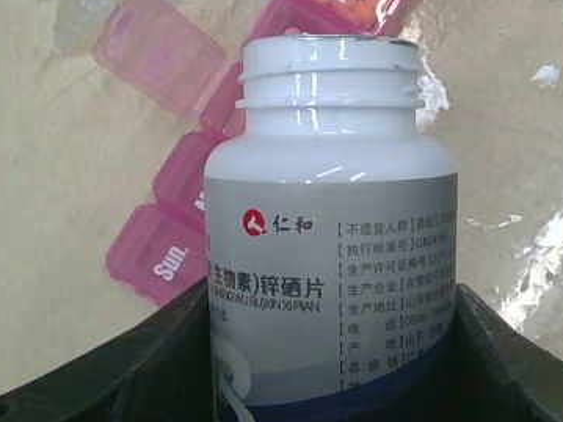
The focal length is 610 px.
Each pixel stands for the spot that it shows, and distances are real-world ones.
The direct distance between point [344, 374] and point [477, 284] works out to 127 mm.
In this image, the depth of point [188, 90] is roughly 211 mm.
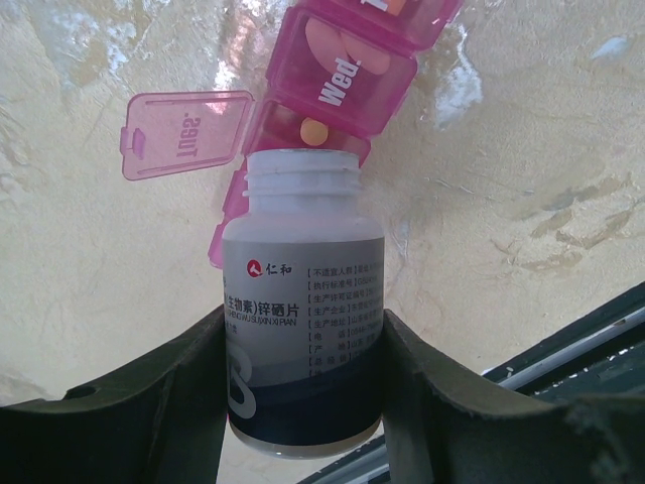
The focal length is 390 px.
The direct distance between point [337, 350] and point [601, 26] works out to 126 mm.
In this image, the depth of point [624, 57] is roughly 124 mm.
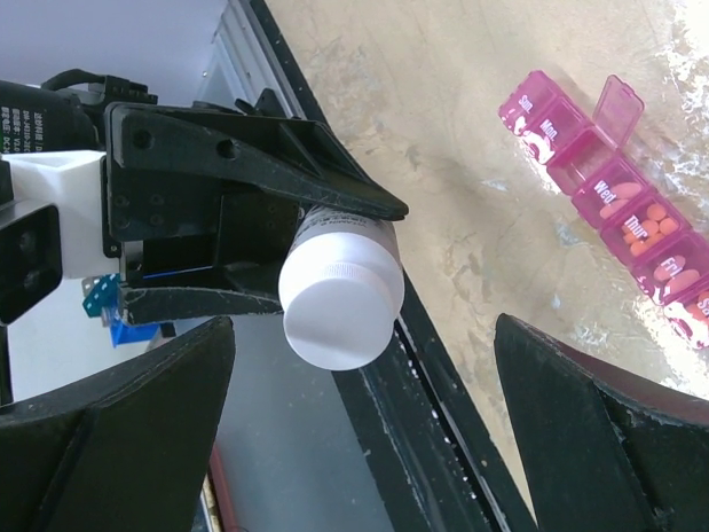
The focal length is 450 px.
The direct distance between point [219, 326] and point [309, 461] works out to 453 mm.
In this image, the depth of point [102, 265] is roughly 220 mm.
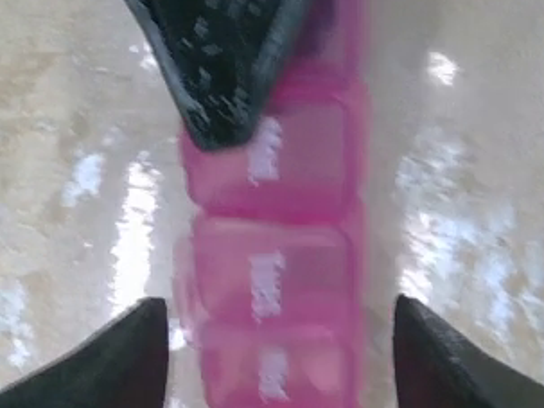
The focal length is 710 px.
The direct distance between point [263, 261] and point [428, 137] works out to 89 mm.
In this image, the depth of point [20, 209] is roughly 233 mm.
